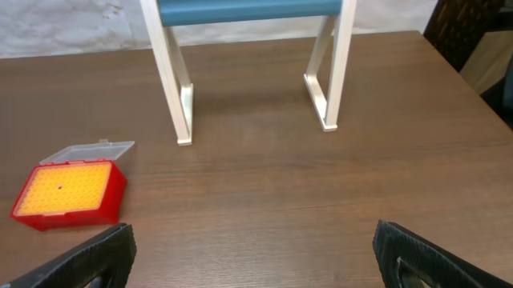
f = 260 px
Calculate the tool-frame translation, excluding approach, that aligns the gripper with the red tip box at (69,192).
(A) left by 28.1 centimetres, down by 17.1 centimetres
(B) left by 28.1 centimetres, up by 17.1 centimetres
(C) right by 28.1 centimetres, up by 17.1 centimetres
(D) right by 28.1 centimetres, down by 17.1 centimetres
A
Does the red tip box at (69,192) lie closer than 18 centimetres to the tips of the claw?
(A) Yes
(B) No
B
